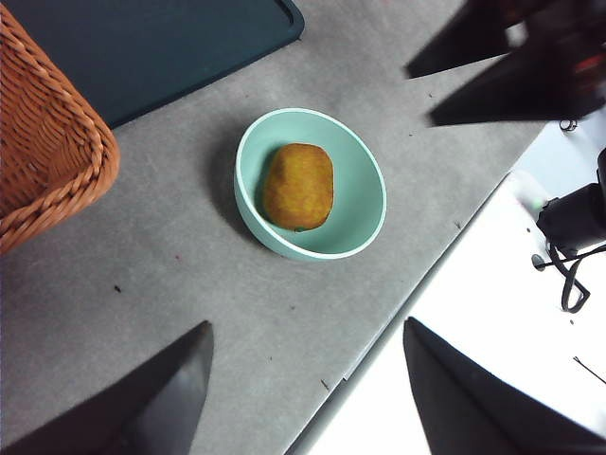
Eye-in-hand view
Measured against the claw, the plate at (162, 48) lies left.
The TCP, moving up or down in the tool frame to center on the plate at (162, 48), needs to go 8.5 cm up.
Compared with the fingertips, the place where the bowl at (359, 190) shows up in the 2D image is higher.
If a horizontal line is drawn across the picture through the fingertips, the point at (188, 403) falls below it.
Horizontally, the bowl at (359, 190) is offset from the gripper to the right.
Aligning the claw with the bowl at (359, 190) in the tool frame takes 4.0 cm right and 2.5 cm down.
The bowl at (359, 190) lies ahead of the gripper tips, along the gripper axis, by 24.5 cm.
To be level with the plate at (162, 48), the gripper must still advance 27.8 cm.
